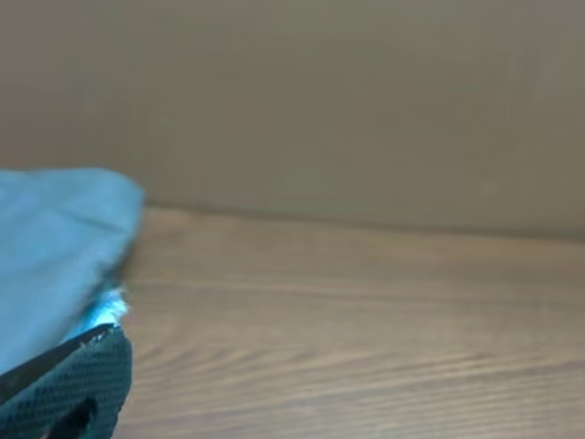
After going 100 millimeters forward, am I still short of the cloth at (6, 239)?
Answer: Yes
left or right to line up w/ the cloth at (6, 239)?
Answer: Left
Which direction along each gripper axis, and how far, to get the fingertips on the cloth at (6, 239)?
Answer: Left 306 millimeters / down 157 millimeters / forward 277 millimeters
